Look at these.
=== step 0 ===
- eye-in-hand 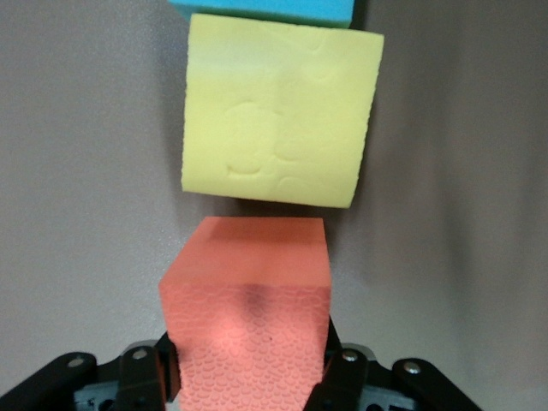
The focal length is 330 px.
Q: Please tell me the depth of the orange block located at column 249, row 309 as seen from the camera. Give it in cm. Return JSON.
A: {"value_cm": 11.3}
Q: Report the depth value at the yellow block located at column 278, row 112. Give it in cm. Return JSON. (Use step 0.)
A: {"value_cm": 11.1}
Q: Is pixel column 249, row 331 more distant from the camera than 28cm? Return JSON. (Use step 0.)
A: {"value": false}
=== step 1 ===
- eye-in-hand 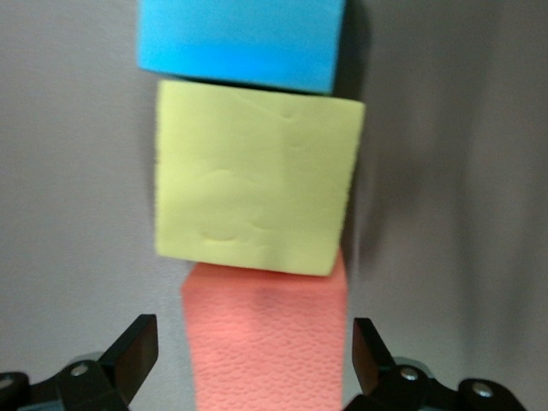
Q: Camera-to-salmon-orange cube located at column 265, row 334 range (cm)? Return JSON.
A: {"value_cm": 11.6}
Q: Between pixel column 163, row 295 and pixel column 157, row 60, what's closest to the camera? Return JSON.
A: {"value": "pixel column 157, row 60"}
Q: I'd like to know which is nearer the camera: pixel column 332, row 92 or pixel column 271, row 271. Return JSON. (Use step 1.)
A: {"value": "pixel column 271, row 271"}
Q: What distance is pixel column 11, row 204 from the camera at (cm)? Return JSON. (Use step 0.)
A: {"value_cm": 17.2}
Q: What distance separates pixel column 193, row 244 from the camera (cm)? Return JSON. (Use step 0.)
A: {"value_cm": 14.0}
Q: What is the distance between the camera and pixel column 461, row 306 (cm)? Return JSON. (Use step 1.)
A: {"value_cm": 19.0}
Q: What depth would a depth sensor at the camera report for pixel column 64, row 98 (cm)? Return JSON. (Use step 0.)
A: {"value_cm": 16.0}
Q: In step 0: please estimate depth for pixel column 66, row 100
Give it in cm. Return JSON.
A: {"value_cm": 16.0}
